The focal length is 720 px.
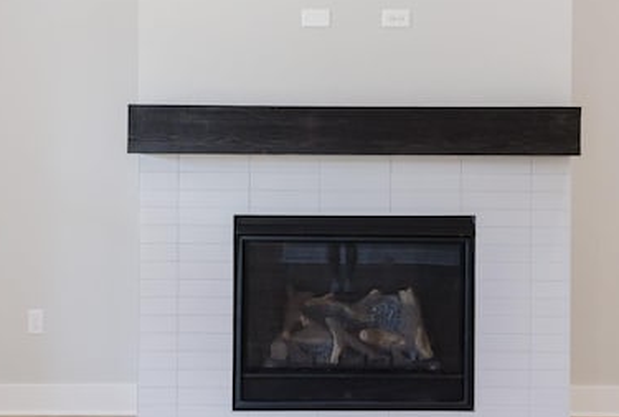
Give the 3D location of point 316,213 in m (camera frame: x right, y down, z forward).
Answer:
(0.03, 0.02, 2.84)

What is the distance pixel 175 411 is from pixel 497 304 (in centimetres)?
133

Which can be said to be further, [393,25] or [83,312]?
[83,312]

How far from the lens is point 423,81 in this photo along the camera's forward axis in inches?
110

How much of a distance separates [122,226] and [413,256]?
142 cm

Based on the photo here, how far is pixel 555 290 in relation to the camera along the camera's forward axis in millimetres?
2810

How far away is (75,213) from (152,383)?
97cm

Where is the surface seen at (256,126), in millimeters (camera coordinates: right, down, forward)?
(-202, -320, 2767)

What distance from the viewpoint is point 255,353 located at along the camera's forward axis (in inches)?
112

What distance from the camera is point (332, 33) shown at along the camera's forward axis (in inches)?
109

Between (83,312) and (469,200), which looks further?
(83,312)

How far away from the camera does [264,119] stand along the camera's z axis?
2.76 metres

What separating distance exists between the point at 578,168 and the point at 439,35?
3.38 ft

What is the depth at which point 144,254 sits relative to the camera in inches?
113

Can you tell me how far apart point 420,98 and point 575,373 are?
154 centimetres

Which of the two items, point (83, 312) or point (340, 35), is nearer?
point (340, 35)

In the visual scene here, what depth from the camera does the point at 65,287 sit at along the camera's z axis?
345cm

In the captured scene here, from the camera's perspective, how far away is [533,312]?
2.82 m

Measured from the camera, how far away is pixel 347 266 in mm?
2827

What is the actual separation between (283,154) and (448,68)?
2.41 ft

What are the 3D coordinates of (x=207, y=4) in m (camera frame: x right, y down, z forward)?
(-0.40, -0.80, 2.78)
